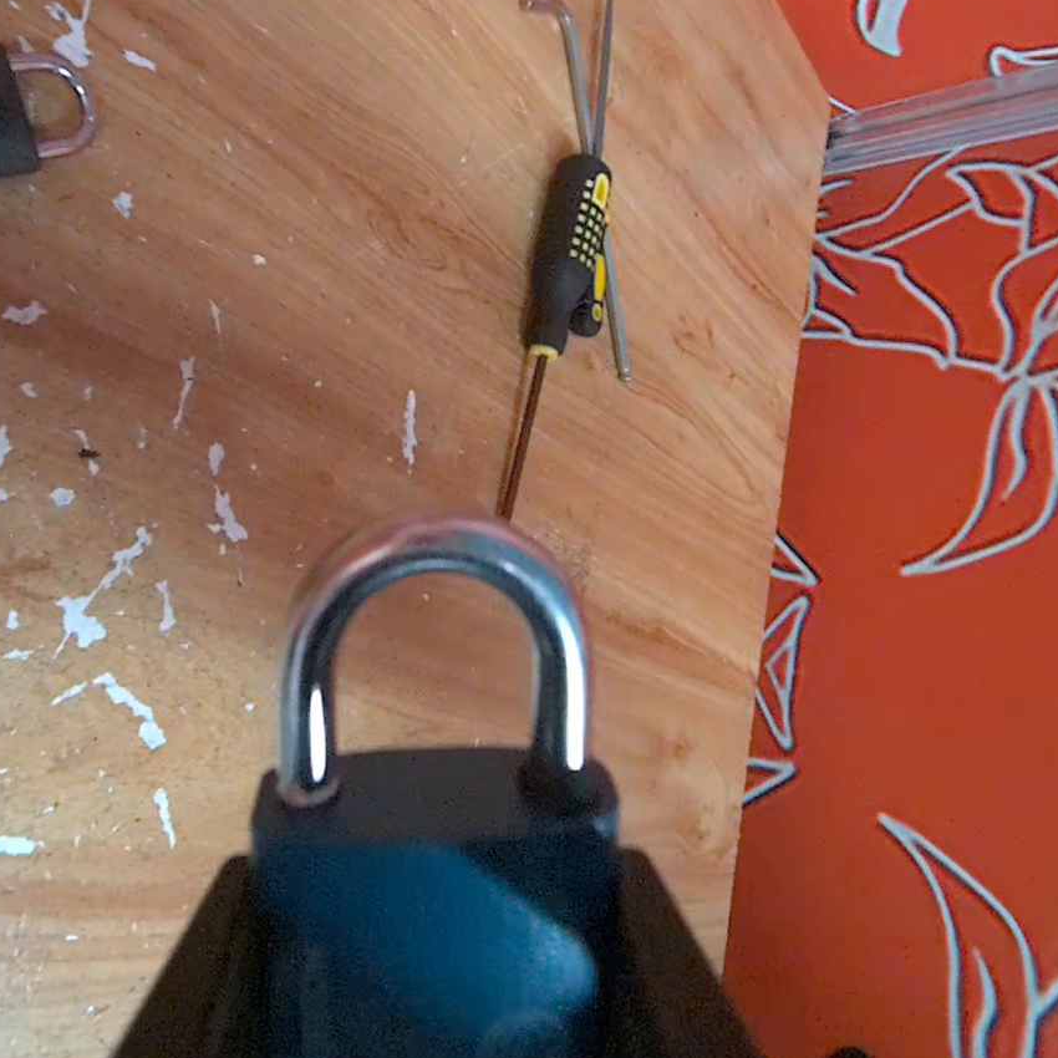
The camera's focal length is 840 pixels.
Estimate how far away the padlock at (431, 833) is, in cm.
8.1
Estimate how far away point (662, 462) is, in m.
0.497
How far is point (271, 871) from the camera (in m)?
0.080
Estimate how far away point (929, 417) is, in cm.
64.9
